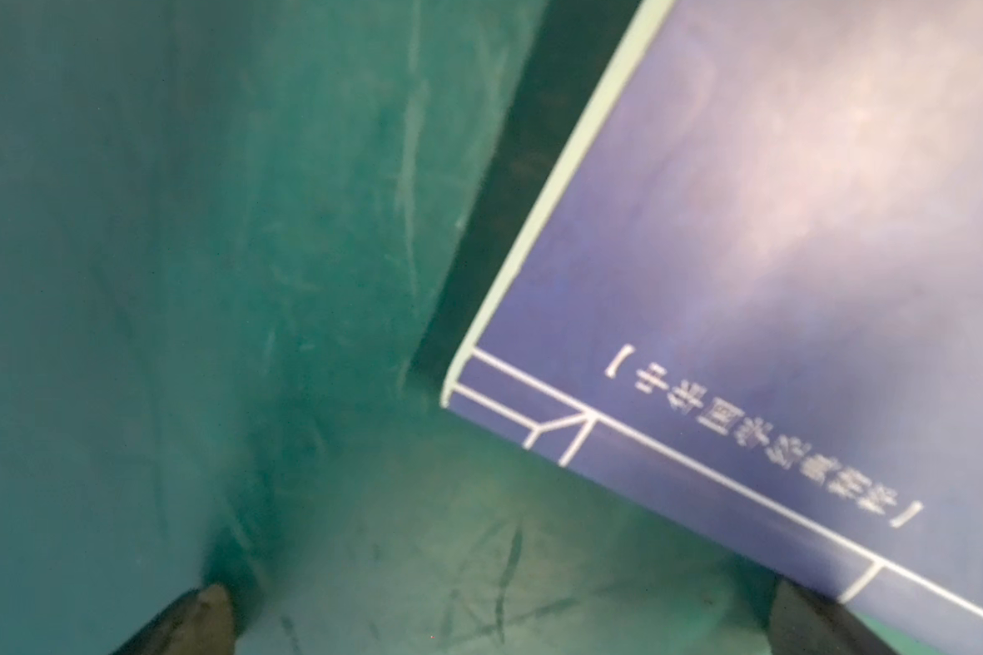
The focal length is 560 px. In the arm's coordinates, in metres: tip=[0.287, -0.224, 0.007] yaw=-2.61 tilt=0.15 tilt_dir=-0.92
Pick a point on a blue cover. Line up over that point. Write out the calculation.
Blue cover: at (906, 308)
Where the gripper would land: (509, 566)
Gap right in the image ≈ 0.051 m
Gap up in the image ≈ 0.049 m
Image right, in the arm's axes = (cos(yaw), sin(yaw)) = (cos(-2.61), sin(-2.61)) = (-0.862, -0.507)
Image up, in the arm's axes = (-sin(yaw), cos(yaw)) = (0.507, -0.862)
Move = gap right * image right + gap up * image up = 0.051 * (-0.862, -0.507) + 0.049 * (0.507, -0.862) = (-0.019, -0.068) m
Target = tip + move = (0.287, -0.224) + (-0.019, -0.068) = (0.268, -0.292) m
Length of the move = sqrt((-0.019)^2 + (-0.068)^2) = 0.071 m
Lined up to begin with (within 0.02 m)? 0.071 >= 0.02, so no
